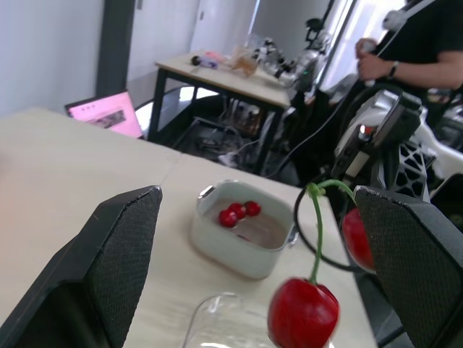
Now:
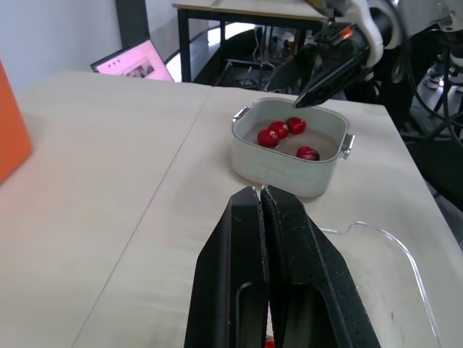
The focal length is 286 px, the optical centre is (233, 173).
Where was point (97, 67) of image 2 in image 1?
[70, 109]
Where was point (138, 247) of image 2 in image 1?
hidden
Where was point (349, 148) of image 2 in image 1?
[294, 240]
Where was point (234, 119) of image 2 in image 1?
[200, 196]
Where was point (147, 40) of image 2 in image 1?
[124, 91]
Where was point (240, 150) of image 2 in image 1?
[201, 227]
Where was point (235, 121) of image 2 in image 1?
[201, 198]
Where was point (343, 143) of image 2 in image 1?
[290, 235]
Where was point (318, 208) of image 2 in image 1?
[261, 290]
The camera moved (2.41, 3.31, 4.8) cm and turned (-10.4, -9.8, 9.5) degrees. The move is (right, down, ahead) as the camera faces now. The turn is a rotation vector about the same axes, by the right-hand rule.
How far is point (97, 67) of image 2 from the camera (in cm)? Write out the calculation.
Match in image 1: (70, 109)
Lens distortion: small
With the camera's turn undone = (70, 109) rotated by (10.4, 9.8, -9.5) degrees = (112, 83)
Shift in y = 83 - 67 = 16 px
Pixels from centre = 83 - 173 = -90 px
Depth = (focal length · move down - pixels from centre · move ahead) / shift = (286 · 3.31 - (-90) · 4.8) / 16 = (946.66 - (-432)) / 16 = 1378.66 / 16 = 86.2 cm
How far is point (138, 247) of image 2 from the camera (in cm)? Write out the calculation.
Match in image 1: hidden, so can't triangulate
Depth by eye ≈ 31.9 cm
